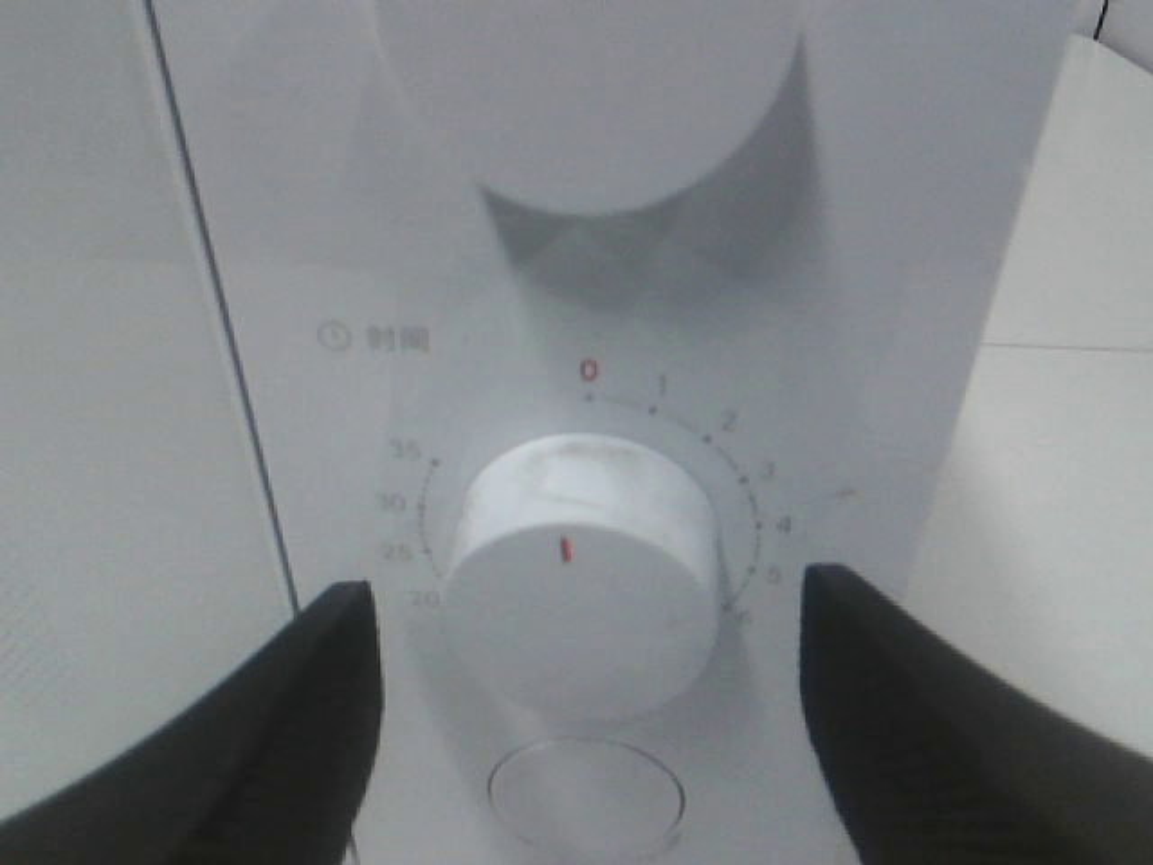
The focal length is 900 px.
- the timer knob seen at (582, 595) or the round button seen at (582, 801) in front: The timer knob.
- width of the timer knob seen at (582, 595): 3.3 cm.
